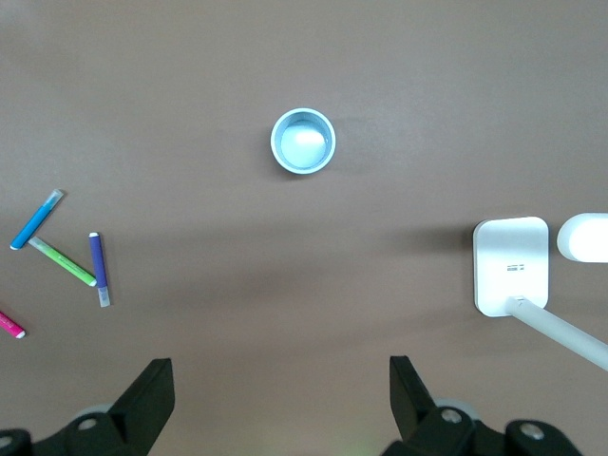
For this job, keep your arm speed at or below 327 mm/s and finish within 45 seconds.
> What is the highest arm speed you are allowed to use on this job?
327 mm/s
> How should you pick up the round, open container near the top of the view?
Grip it gently by its rim or sides and keep it upright.
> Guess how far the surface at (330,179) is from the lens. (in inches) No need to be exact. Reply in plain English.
The depth of the surface at (330,179) is 24 inches.
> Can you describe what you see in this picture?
A light blue cup, several colourful markers and a white object with a flat base and an arm sit on a grey-brown surface, with black gripper fingers at the bottom edge.
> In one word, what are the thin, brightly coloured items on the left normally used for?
Drawing
